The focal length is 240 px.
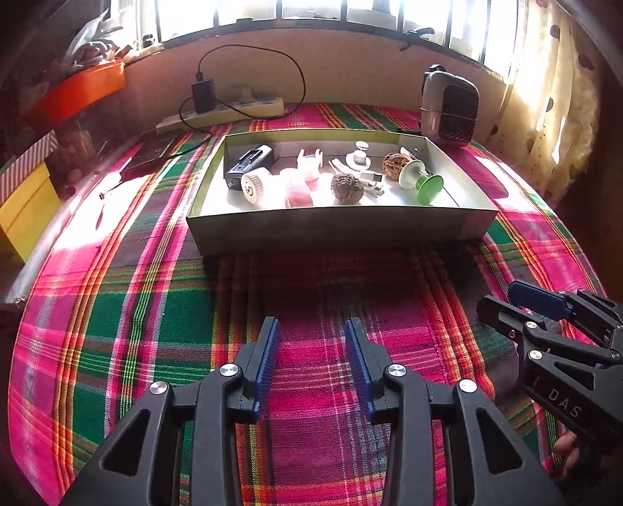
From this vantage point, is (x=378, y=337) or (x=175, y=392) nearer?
(x=175, y=392)

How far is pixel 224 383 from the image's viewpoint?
0.231 ft

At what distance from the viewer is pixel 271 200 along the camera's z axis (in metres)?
0.192

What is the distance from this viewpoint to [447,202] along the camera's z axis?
21.3 cm

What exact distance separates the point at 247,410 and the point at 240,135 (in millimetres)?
252

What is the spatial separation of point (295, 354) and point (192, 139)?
380mm

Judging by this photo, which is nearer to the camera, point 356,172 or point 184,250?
point 184,250

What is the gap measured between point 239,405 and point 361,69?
2.041 ft

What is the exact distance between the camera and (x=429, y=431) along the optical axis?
0.048 metres

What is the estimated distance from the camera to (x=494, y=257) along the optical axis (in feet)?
0.555

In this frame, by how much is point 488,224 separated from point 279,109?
1.267 feet

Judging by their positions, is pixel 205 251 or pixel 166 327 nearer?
pixel 166 327

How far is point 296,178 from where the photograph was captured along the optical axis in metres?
0.179

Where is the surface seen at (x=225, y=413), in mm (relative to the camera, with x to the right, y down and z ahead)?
(-26, 44, 58)

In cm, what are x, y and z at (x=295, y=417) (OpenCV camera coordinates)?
(-0.8, 7.4, 9.9)

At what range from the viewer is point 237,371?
7.7 centimetres

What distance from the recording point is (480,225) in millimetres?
167

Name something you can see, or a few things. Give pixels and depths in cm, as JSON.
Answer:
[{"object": "small heater", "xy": [450, 105], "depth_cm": 26.6}, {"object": "shallow open box", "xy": [339, 230], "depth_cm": 15.5}, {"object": "dark tablet", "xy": [150, 154], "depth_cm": 26.8}, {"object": "white round cap", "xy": [253, 188], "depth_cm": 18.0}, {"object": "walnut", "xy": [347, 188], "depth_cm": 18.2}, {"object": "black charger", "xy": [204, 95], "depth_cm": 33.7}]
